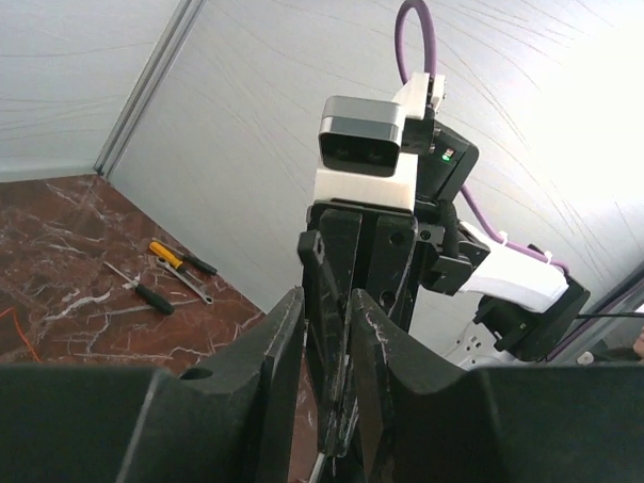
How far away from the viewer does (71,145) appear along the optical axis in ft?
2.766

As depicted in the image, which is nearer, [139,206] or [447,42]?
[447,42]

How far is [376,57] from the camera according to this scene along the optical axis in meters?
0.761

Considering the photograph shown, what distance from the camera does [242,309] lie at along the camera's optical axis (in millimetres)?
846

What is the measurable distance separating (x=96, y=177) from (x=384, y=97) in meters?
0.625

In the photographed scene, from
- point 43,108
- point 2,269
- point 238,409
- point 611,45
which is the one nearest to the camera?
point 238,409

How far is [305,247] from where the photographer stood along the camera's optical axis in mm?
226

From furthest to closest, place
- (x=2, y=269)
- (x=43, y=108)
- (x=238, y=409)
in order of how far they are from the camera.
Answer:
(x=43, y=108)
(x=2, y=269)
(x=238, y=409)

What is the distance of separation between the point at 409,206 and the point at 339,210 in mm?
39

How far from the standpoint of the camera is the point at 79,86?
75.4 centimetres

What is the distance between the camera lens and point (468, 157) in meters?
0.296

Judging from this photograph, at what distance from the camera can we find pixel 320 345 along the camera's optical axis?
22.3 cm

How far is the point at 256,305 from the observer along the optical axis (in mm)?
935

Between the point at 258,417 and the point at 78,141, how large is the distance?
3.119 ft

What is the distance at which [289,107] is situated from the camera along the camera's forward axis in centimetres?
82.8

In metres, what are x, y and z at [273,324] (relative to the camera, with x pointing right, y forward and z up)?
(-0.012, 0.108, -0.021)

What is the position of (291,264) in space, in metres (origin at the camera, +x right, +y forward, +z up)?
(-0.066, 0.913, -0.051)

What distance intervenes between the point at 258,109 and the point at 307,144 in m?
0.124

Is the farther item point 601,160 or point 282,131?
point 282,131

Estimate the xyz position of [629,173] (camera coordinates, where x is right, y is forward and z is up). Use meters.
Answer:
(0.533, 0.707, 0.118)

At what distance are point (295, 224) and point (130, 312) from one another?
368 mm

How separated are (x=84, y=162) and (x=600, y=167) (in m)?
1.024

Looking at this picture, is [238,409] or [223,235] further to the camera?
[223,235]
